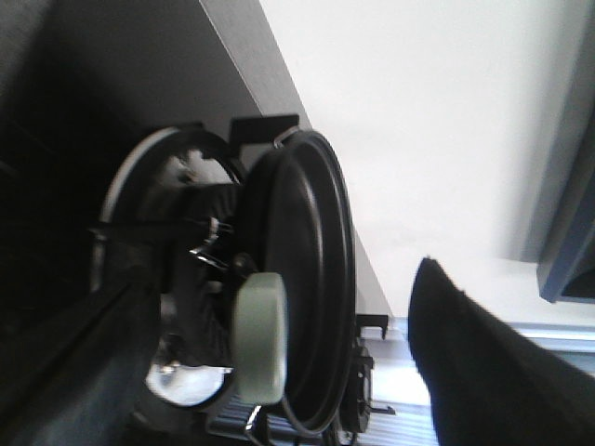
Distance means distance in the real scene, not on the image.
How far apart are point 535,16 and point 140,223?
368mm

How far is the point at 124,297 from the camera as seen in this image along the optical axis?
92mm

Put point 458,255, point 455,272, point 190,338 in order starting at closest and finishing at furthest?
1. point 190,338
2. point 458,255
3. point 455,272

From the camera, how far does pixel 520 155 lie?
0.560m

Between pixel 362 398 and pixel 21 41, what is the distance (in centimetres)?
57.0

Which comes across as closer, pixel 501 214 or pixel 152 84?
pixel 152 84

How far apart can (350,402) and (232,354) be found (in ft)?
1.752

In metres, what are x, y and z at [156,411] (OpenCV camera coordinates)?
(-0.074, 0.109, 0.243)

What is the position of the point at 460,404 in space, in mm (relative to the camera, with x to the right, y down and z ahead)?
(31, 38, 89)

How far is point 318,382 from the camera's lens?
0.966ft

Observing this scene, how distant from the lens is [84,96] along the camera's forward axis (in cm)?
21.3

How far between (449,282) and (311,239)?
22.2cm

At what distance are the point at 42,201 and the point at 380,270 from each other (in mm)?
807

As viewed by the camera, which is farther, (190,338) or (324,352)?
(324,352)

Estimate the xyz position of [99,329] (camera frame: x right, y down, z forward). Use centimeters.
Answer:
(-3.5, 2.2, 8.2)

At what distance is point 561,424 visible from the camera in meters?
0.064

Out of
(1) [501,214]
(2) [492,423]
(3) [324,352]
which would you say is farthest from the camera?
(1) [501,214]

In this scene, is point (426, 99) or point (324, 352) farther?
point (426, 99)

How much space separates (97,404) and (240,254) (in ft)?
0.386

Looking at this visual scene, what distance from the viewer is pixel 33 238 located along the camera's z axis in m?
0.186

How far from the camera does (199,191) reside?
10.58 inches

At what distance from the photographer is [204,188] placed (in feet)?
0.899

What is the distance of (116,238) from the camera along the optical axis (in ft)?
0.662
